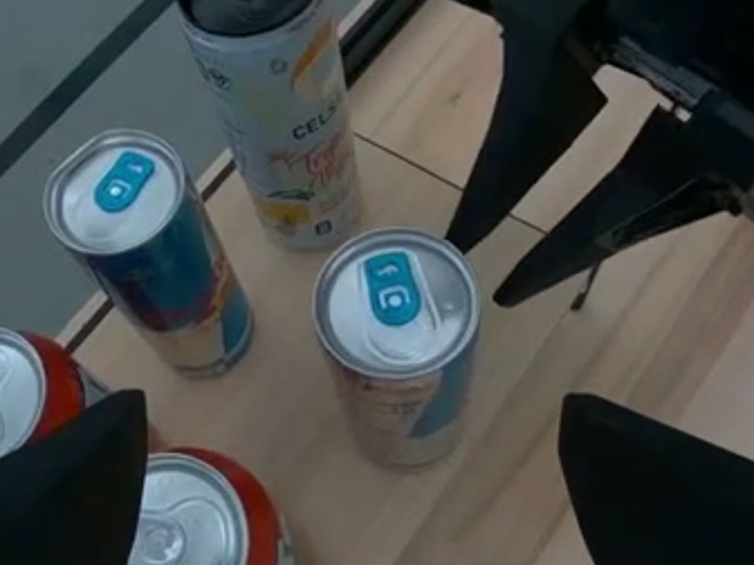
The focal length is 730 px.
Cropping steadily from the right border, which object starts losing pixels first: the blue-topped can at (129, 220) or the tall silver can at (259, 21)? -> the tall silver can
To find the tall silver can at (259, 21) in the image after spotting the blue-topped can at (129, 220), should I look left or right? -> right
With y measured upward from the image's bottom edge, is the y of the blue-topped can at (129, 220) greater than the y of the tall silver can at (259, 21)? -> no
